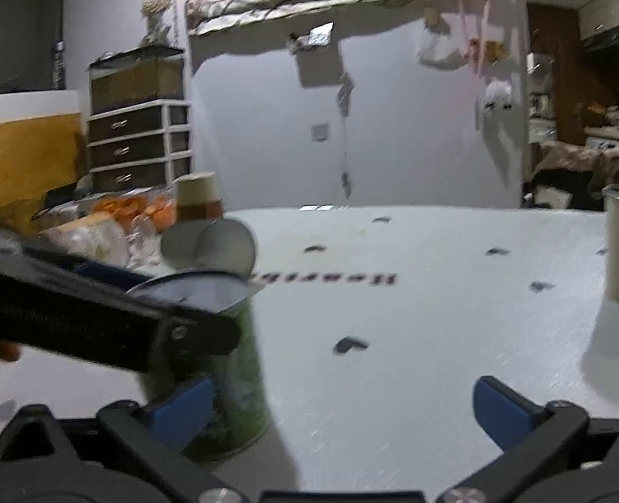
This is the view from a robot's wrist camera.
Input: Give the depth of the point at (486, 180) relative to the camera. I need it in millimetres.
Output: 1235mm
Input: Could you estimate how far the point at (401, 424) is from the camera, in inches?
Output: 8.5in
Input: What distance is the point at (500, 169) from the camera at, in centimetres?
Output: 121.3cm
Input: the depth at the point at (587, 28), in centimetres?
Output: 239.4cm
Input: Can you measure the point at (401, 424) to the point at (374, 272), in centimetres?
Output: 24.3cm
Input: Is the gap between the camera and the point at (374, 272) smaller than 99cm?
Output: yes
